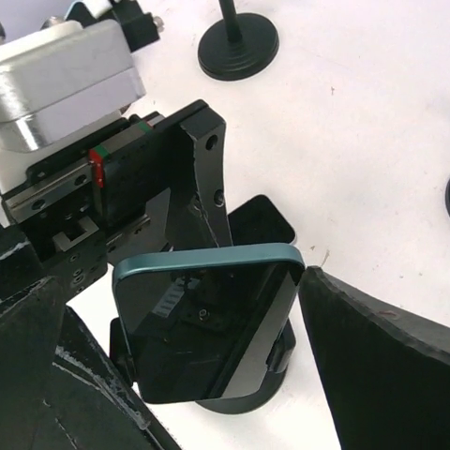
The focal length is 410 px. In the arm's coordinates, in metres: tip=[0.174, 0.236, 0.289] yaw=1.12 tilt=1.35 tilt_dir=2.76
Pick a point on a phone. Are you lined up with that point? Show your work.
Phone: pixel (204, 300)
Where the gripper would land if it went straight down: (189, 286)
Offset right in the image ≈ 0.004 m
Offset up in the image ≈ -0.004 m
Image right, in the arm's axes = (cos(yaw), sin(yaw)) = (cos(1.12), sin(1.12)) = (0.436, 0.900)
Image up, in the arm's axes = (-sin(yaw), cos(yaw)) = (-0.900, 0.436)
Move = offset right × image right + offset up × image up = 0.004 × (0.436, 0.900) + (-0.004) × (-0.900, 0.436) = (0.005, 0.002) m
Goal = tip + move = (0.174, 0.236) + (0.005, 0.002) = (0.179, 0.238) m
Distance to move = √(0.005² + 0.002²) = 0.005 m
Lined up (within 0.02 m)? 0.005 < 0.02, so yes
